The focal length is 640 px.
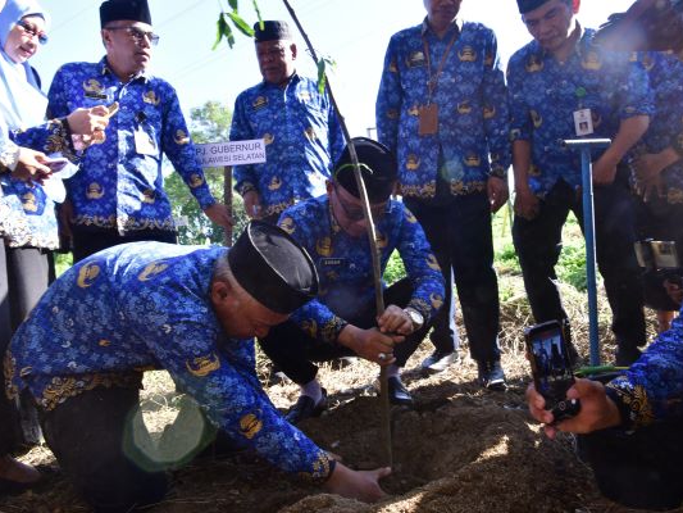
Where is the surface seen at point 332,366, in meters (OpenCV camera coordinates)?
(-0.06, 0.76, 4.44)

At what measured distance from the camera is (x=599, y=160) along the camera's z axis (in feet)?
10.9

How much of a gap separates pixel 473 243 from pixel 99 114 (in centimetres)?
199

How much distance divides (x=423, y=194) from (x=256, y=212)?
119 centimetres

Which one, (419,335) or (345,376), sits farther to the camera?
(345,376)

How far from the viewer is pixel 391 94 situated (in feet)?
12.5

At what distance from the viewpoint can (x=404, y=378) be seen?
3.91 m

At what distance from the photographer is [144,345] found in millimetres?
2257

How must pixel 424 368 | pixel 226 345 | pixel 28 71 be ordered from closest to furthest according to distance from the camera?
pixel 226 345, pixel 28 71, pixel 424 368

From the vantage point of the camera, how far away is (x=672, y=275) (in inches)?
110

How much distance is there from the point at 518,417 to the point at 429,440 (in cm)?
39

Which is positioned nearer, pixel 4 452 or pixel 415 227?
pixel 4 452

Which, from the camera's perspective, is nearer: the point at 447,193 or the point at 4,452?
the point at 4,452

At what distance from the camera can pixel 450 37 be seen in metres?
3.64

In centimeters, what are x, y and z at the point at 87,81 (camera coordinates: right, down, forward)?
(-134, -92, 339)

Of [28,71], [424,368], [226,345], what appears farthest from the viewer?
[424,368]

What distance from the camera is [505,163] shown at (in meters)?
3.51

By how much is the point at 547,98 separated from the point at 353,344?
1797 mm

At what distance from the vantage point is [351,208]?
2.99 m

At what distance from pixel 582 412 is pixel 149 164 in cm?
264

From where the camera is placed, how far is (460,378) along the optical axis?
12.2ft

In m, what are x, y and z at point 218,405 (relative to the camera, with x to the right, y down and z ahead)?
(-0.39, 0.47, 2.03)

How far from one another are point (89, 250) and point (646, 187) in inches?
118
